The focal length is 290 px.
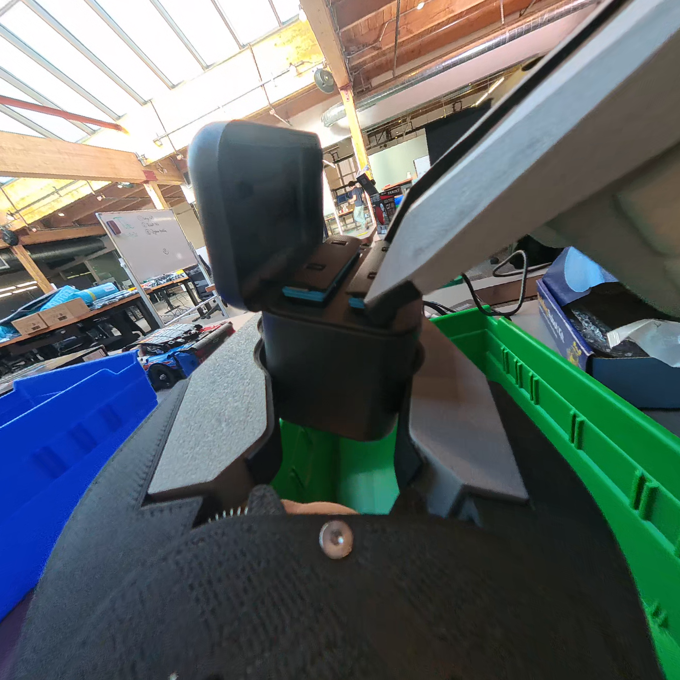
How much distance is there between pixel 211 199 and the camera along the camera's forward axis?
6.8cm

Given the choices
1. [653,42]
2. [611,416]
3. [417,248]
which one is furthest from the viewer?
[611,416]

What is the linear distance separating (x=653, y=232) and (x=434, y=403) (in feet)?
0.18

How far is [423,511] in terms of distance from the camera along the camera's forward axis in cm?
5.7

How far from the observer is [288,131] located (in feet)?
0.29

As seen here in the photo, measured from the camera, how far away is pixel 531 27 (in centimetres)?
485.7

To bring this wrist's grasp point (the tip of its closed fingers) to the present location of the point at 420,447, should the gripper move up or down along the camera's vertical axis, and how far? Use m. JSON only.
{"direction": "down", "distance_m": 0.041}

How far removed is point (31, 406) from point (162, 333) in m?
0.19

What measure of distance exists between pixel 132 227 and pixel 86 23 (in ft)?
17.25

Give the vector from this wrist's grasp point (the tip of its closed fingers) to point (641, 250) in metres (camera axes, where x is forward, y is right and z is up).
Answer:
(-0.098, 0.057, 0.002)

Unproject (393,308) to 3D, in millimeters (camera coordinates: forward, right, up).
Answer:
(71, 13, 8)

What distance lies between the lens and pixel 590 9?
15.854 ft

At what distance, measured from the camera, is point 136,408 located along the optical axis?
263 millimetres

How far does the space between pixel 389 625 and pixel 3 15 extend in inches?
332.27

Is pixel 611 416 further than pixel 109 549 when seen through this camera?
Yes

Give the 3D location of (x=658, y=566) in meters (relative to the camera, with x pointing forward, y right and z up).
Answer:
(0.140, 0.157, -0.111)

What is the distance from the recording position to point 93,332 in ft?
9.63

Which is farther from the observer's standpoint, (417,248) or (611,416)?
(611,416)

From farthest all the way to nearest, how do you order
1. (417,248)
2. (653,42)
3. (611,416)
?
(611,416) > (417,248) > (653,42)

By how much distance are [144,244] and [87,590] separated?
3276mm

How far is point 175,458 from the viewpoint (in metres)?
0.07

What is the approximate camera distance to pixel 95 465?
22.8 cm

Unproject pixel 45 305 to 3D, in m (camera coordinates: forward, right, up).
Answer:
(2.417, -2.498, 0.290)

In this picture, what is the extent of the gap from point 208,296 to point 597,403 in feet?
16.91

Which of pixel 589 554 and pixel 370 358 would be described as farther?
pixel 370 358

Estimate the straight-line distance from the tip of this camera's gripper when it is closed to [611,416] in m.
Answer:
0.16

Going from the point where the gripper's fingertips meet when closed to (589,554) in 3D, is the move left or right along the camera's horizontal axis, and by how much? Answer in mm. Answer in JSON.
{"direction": "right", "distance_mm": 45}
